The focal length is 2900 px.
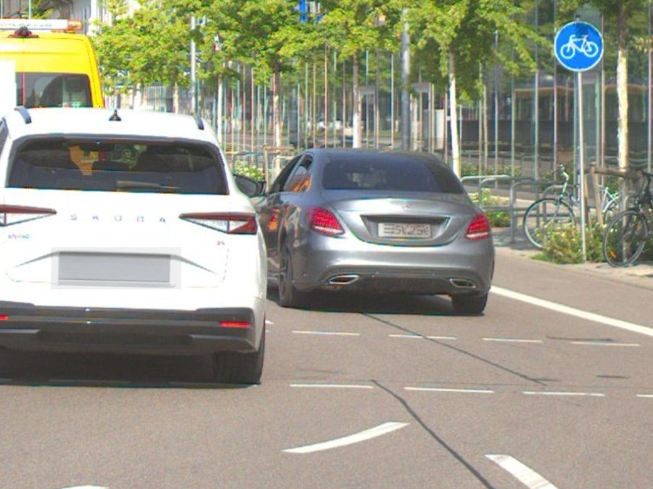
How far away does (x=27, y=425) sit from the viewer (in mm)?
15213

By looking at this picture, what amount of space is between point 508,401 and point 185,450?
339 cm

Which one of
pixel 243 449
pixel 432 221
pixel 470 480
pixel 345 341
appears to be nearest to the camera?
pixel 470 480

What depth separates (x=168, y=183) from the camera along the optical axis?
15.8 metres

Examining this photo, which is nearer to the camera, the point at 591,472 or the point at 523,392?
the point at 591,472

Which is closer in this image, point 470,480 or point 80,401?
point 470,480

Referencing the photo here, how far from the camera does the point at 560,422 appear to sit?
15944 millimetres

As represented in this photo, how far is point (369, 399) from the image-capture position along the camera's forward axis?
55.1 feet

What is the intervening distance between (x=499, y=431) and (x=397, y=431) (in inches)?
23.3

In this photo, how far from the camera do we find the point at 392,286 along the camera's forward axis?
78.9 feet

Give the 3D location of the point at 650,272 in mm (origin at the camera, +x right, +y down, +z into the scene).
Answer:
(3767, 328, 34026)

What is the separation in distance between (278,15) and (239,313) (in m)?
49.6

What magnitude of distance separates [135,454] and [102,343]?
6.18 feet

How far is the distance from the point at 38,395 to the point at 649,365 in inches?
226

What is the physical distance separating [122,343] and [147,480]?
2.82 metres

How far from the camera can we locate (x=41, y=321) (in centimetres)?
1563

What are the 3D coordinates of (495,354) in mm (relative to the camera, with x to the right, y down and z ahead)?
(1210, 785, 21039)

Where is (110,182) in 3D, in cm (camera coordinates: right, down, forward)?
(-118, -34, 1586)

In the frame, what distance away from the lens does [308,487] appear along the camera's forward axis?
12896mm

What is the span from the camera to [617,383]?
18.8 metres

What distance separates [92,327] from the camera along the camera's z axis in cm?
1562

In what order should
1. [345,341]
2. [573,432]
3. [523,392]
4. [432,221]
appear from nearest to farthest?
[573,432]
[523,392]
[345,341]
[432,221]

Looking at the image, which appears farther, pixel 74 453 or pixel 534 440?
pixel 534 440
